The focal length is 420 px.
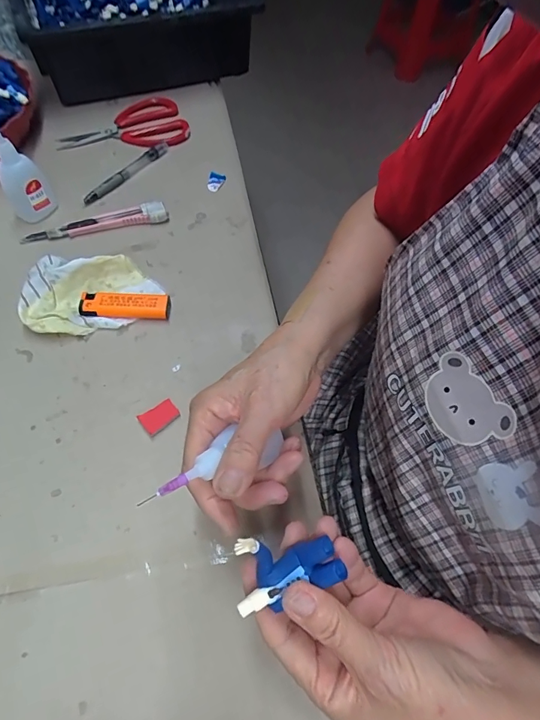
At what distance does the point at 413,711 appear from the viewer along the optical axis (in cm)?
18.9

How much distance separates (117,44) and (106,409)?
451mm

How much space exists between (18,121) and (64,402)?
35.1cm

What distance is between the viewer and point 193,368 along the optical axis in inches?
14.55

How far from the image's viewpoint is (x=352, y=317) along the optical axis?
1.077ft

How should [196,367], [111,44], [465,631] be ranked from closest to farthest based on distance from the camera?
[465,631] → [196,367] → [111,44]

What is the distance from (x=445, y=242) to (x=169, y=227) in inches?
12.30

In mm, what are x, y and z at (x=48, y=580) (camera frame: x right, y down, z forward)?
(-148, 147, 278)

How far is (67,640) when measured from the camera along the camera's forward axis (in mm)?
262

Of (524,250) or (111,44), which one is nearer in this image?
(524,250)

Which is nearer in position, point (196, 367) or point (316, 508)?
point (316, 508)

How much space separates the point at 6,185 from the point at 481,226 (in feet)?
1.43

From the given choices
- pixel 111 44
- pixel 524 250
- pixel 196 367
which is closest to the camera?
pixel 524 250

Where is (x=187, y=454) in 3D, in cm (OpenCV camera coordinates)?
(-5.2, 5.9, 26.1)

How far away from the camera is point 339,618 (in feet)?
0.67

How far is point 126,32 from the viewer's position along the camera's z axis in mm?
497

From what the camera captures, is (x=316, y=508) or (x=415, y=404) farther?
(x=316, y=508)

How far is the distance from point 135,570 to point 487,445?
0.783ft

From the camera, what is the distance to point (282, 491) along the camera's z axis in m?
0.26

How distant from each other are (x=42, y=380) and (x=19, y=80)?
41.2 centimetres

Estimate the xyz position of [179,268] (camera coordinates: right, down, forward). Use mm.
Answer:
(-93, -93, 424)

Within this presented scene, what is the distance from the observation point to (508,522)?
21.0 centimetres

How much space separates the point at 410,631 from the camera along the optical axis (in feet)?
0.75
